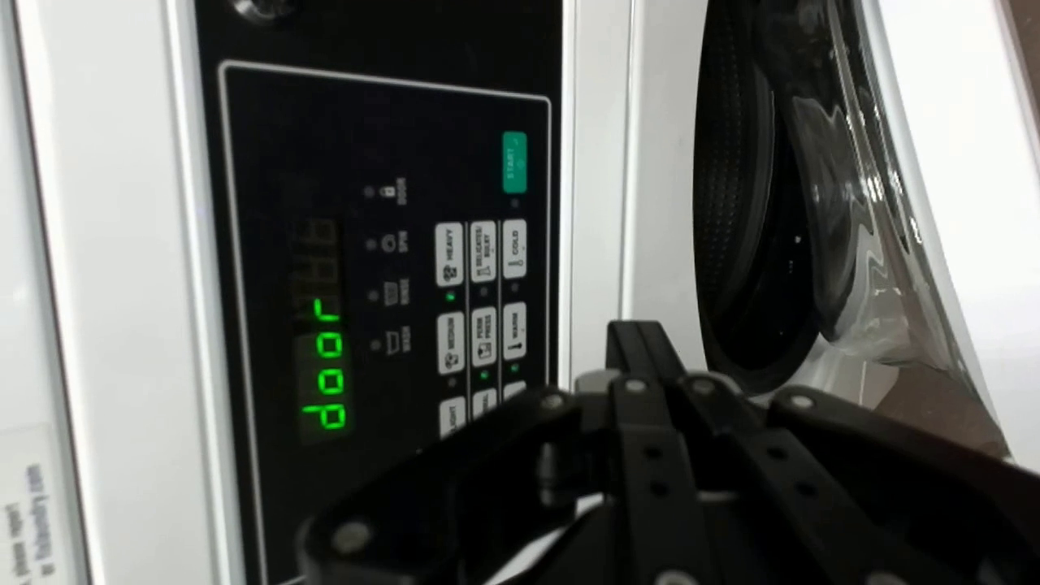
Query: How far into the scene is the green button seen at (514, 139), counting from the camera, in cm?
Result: 23.2 centimeters
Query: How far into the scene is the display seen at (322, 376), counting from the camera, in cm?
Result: 19.9 centimeters
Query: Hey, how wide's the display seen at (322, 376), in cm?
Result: 1.5 centimeters
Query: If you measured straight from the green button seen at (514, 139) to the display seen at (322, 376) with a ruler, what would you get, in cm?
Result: 11.3 centimeters
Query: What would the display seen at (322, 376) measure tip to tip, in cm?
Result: 7.5 centimeters
